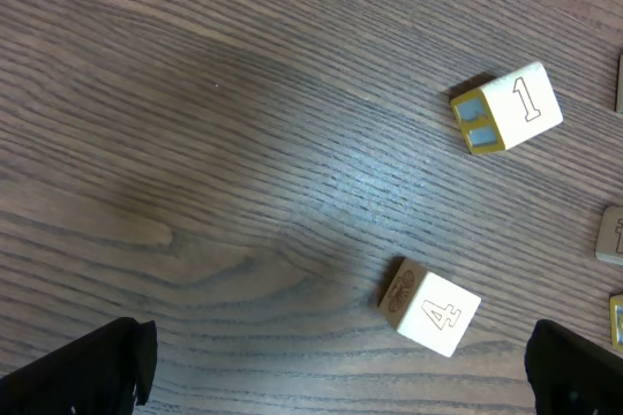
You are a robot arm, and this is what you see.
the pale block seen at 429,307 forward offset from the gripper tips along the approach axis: 5.7cm.
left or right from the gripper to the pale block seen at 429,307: Right.
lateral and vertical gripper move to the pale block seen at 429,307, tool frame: Right 4.5cm, then down 3.8cm.
